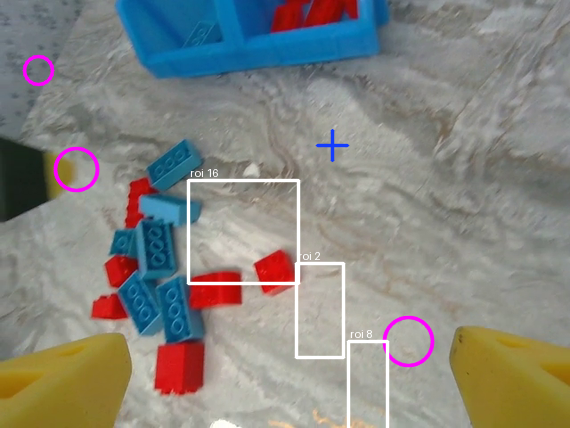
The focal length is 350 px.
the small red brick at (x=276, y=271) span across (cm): 3
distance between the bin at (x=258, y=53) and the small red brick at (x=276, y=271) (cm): 24
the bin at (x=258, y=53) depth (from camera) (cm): 39
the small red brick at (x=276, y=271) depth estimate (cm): 32
